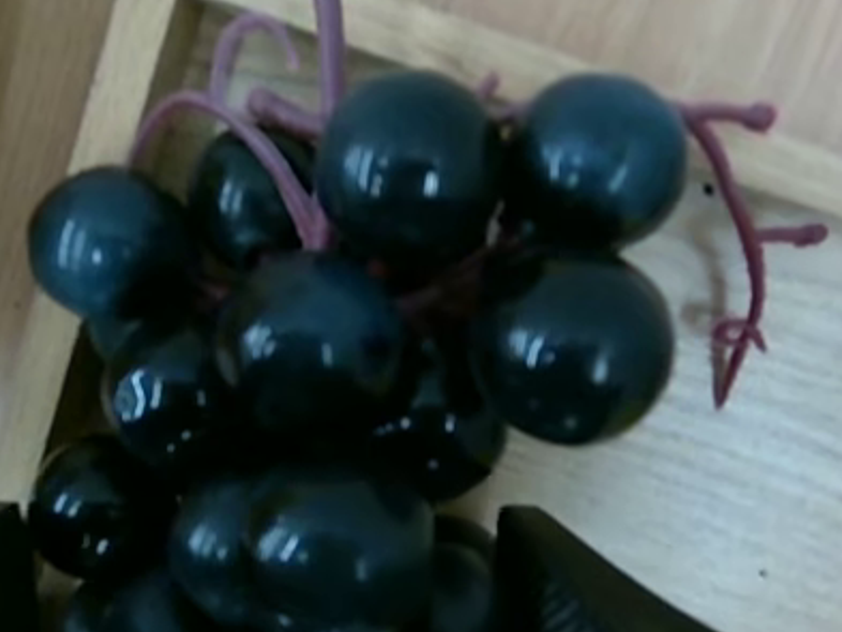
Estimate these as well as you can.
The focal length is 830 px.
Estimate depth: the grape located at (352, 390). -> In camera coordinates, the grape located at (352, 390) has a depth of 8.6 centimetres.
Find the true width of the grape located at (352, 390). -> The width across the grape located at (352, 390) works out to 1.8 centimetres.
